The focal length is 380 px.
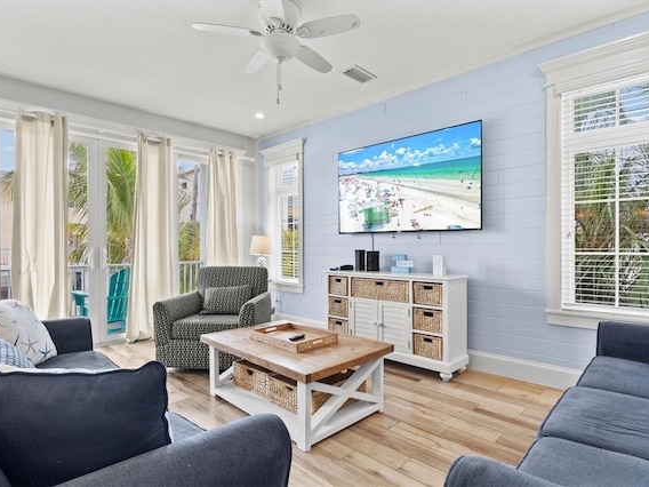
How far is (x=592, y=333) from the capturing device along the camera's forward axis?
9.18 ft

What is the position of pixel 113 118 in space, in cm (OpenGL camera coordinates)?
(-234, 139, -423)

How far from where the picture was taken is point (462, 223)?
134 inches

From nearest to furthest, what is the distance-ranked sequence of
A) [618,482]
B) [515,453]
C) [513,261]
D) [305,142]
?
[618,482]
[515,453]
[513,261]
[305,142]

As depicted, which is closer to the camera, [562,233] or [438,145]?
[562,233]

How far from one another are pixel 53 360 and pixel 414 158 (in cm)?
324

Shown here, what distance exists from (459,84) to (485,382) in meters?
2.59

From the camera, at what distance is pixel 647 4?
2.54m

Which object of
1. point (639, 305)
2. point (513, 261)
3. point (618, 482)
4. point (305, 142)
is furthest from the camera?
point (305, 142)

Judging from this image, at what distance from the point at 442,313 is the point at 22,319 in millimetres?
2826

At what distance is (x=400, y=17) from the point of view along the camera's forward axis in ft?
8.82

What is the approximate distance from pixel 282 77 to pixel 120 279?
117 inches

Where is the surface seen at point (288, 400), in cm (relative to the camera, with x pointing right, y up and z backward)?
(-22, -95, -232)

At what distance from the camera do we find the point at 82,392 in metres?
0.85

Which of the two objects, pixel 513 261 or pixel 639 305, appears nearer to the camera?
pixel 639 305

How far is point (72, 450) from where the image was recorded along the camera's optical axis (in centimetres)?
83

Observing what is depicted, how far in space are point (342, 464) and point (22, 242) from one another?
352 cm

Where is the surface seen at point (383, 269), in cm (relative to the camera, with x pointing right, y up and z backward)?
(62, -27, -402)

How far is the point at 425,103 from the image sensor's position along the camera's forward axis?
3711mm

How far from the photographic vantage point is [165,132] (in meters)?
4.69

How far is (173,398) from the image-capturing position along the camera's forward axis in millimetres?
2784

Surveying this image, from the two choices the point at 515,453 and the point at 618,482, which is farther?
the point at 515,453

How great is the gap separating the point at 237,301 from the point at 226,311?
137 millimetres
